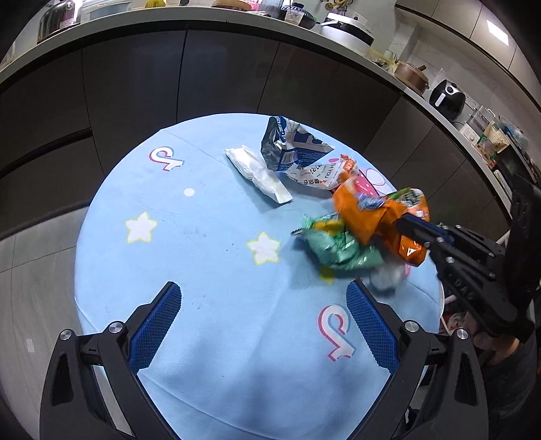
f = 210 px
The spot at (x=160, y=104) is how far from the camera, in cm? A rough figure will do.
Approx. 57 centimetres
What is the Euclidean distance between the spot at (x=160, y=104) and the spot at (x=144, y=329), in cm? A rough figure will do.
Approx. 76 centimetres
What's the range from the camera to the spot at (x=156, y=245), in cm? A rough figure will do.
Approx. 19 centimetres
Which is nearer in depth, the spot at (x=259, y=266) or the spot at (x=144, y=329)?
The spot at (x=144, y=329)
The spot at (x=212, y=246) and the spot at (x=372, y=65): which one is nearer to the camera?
The spot at (x=212, y=246)
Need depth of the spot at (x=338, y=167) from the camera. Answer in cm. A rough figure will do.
Approx. 29 centimetres
